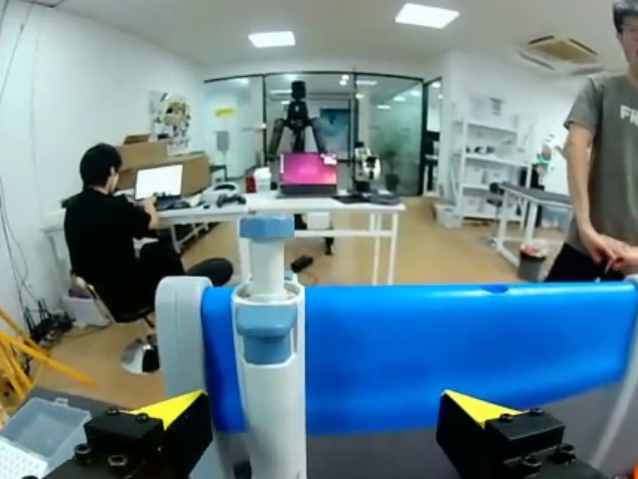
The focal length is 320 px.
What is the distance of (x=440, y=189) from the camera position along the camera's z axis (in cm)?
463.1

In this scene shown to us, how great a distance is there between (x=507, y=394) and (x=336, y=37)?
483.4 centimetres

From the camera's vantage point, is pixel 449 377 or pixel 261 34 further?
pixel 261 34

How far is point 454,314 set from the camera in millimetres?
123

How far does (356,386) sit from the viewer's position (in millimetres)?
125

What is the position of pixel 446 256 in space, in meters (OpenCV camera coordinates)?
(1.254, 0.146, 2.930)

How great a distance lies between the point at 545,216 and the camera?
4131 mm

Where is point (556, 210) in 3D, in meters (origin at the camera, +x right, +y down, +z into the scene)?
(3.811, -0.604, 4.041)

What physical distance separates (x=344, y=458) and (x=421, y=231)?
3.59 metres

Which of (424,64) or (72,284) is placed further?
(424,64)

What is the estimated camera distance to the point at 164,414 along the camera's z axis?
7.8 centimetres

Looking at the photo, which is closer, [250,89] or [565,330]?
[565,330]

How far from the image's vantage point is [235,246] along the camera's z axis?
10.677 feet

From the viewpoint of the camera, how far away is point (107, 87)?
246.3 cm

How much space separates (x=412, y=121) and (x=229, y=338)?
5.88m

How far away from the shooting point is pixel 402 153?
5.48 meters

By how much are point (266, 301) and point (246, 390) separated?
0.03 m
